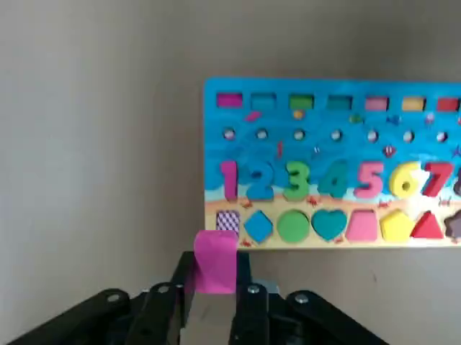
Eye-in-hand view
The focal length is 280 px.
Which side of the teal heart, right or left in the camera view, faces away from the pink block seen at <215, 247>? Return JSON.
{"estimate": "right"}

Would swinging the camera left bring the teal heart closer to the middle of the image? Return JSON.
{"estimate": "no"}

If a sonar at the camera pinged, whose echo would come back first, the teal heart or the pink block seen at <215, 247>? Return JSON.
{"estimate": "the pink block"}

